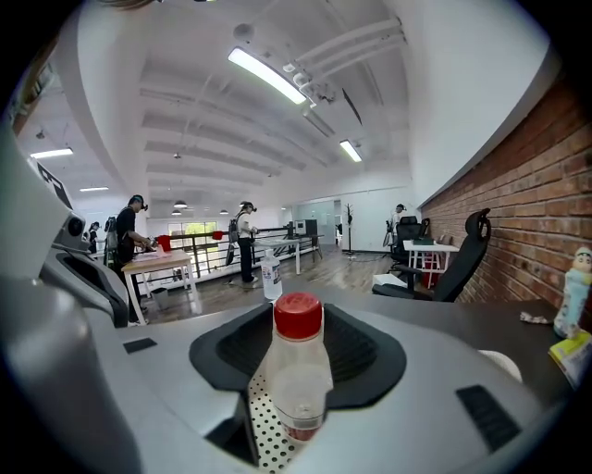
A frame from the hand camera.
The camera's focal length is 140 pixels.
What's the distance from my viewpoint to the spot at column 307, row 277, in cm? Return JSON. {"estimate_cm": 283.5}
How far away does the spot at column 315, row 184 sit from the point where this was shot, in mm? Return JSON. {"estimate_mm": 5517}
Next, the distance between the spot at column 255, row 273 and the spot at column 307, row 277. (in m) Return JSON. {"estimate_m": 1.312}
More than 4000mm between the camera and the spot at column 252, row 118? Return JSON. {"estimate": false}
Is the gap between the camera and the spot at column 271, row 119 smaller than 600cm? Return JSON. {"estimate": true}
